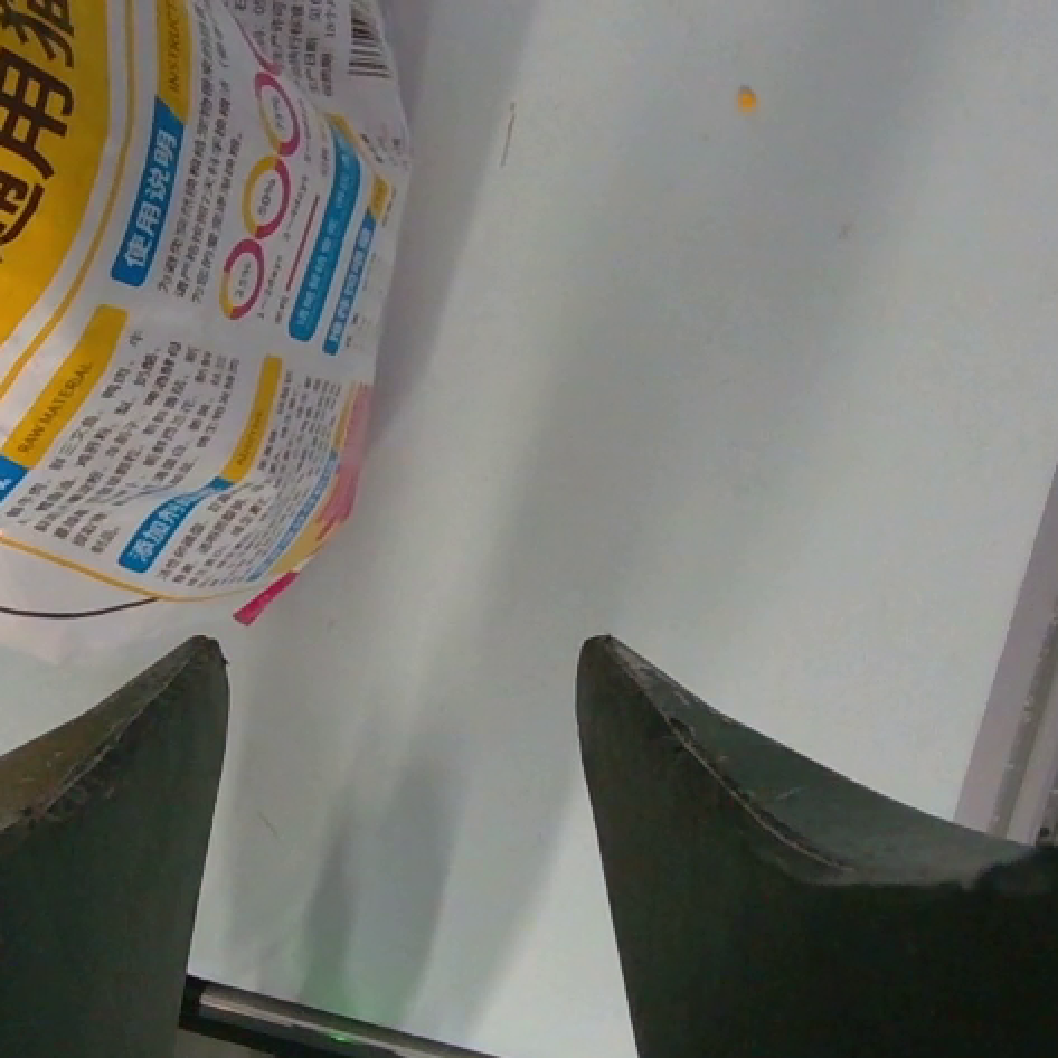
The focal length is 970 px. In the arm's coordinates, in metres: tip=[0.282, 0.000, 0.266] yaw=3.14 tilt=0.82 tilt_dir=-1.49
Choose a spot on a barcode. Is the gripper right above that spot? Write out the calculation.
Barcode: pixel (363, 50)
Where the gripper would land: (461, 539)
Gap right in the image ≈ -0.021 m
Gap up in the image ≈ 0.147 m
Image right, in the arm's axes = (cos(yaw), sin(yaw)) = (cos(3.14), sin(3.14)) = (-1.000, 0.002)
Image up, in the arm's axes = (-sin(yaw), cos(yaw)) = (-0.002, -1.000)
Move = gap right × image right + gap up × image up = -0.021 × (-1.000, 0.002) + 0.147 × (-0.002, -1.000) = (0.021, -0.147) m
Goal = tip + move = (0.282, 0.000) + (0.021, -0.147) = (0.303, -0.147) m
Length of the move = √(0.021² + (-0.147)²) = 0.148 m
Lined up (within 0.02 m)? 0.148 ≥ 0.02, so no
